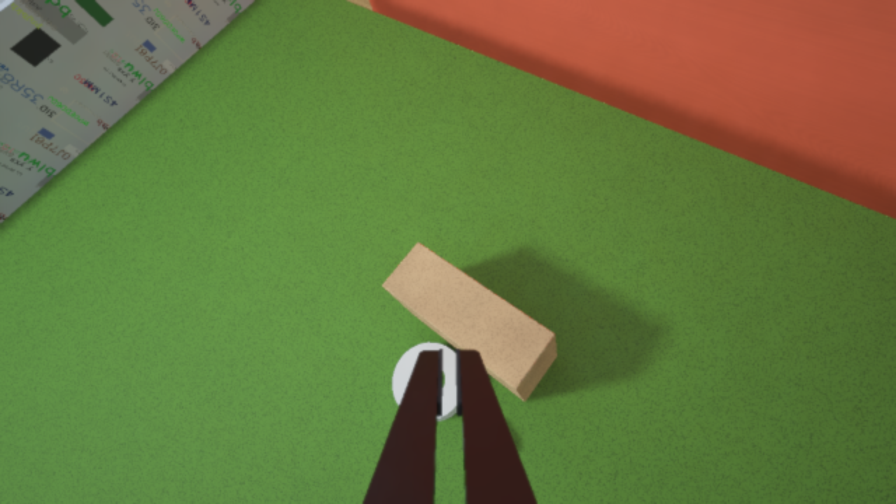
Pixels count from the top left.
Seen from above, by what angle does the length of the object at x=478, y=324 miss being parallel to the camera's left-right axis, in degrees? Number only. 40
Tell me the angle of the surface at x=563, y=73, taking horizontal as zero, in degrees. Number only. 90
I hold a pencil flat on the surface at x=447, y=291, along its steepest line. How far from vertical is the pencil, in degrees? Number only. 90
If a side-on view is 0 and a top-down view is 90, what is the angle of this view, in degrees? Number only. 61
